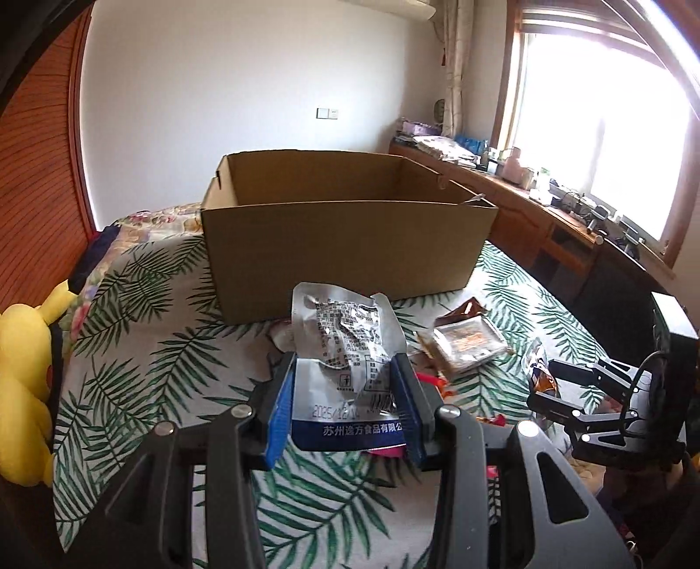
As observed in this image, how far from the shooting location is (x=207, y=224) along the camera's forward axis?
172 mm

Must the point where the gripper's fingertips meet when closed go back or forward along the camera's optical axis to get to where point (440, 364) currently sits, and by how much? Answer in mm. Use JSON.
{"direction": "forward", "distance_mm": 89}

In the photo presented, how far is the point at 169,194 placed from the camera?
62.23 inches

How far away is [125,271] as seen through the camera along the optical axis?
28.4 cm

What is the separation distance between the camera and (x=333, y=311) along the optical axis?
129 mm

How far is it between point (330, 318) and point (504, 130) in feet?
6.791

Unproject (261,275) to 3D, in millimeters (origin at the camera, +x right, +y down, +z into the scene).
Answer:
(-73, -13, 217)

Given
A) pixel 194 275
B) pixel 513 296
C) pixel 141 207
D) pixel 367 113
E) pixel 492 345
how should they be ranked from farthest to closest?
pixel 367 113, pixel 141 207, pixel 513 296, pixel 194 275, pixel 492 345

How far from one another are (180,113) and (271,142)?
28.69 inches

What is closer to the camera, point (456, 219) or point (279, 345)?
point (279, 345)

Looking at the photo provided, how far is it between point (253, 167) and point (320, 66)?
1.792 metres

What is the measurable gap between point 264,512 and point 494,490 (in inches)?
6.41

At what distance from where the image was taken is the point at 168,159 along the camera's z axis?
55.91 inches

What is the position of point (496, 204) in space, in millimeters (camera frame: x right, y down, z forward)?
(821, -475, 1272)

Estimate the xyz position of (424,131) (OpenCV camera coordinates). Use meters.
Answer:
(0.594, -1.239, 1.773)

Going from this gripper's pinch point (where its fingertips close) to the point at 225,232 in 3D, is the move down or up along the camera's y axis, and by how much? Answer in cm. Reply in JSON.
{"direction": "up", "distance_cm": 7.8}

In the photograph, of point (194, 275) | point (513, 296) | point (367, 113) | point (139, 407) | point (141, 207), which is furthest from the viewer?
point (367, 113)

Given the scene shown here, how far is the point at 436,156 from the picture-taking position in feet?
5.207

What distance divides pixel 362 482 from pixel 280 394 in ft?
0.384

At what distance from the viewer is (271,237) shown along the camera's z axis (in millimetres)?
198

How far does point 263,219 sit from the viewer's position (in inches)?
7.31

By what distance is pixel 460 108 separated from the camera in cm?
158.4

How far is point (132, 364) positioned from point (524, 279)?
547 millimetres

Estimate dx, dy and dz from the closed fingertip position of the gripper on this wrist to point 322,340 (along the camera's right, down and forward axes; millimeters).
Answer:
(-11, -12, -12)

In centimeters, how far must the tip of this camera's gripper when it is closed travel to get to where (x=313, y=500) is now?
10.3

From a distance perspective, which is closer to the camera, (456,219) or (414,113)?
(456,219)
